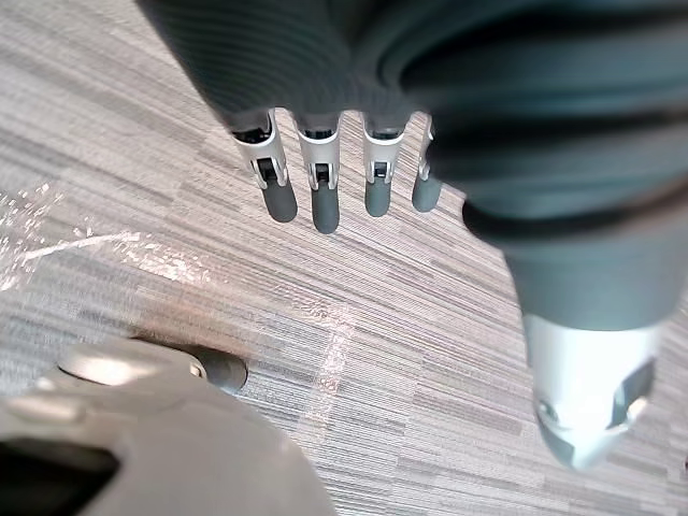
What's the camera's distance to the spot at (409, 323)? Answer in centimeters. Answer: About 68 centimeters from the camera.
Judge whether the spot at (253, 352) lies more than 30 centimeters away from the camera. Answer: yes
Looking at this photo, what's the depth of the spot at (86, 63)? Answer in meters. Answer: I'd estimate 0.48 meters.
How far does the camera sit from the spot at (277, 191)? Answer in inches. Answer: 6 inches, roughly.
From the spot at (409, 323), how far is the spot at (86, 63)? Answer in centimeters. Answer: It's about 69 centimeters.
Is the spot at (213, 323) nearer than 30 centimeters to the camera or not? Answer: no
